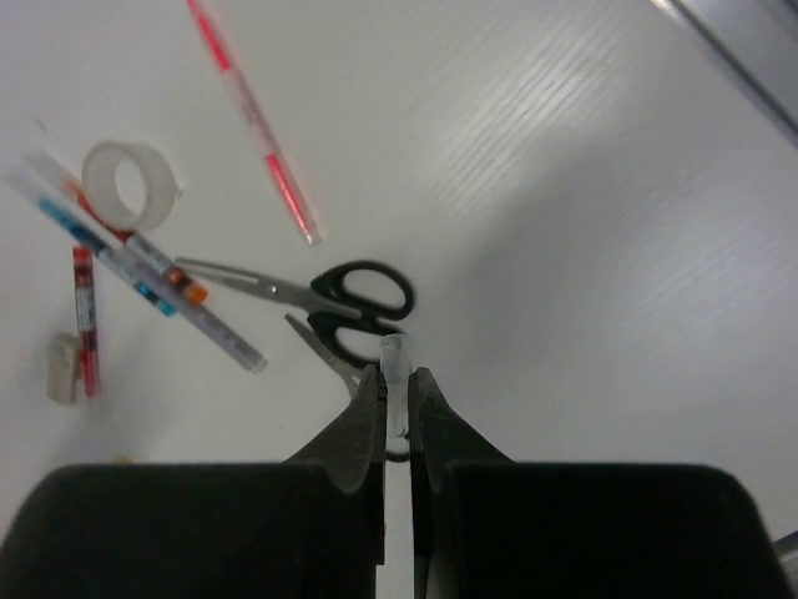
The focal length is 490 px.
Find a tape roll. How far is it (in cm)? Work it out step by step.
Pixel: (101, 162)
Edges: (84, 185), (177, 185)
Size in the image = 177 - 84 = 93 px
Actual size ~ 5.5 cm
Distance = focal length * actual size / size in the image = 490 * 5.5 / 93 = 29.0 cm
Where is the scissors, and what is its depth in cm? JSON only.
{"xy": [333, 308], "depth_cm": 28.6}
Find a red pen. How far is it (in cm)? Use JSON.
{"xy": [81, 256], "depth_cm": 32.4}
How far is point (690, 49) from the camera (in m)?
0.21
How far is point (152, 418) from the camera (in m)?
0.36
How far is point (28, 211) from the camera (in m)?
0.33
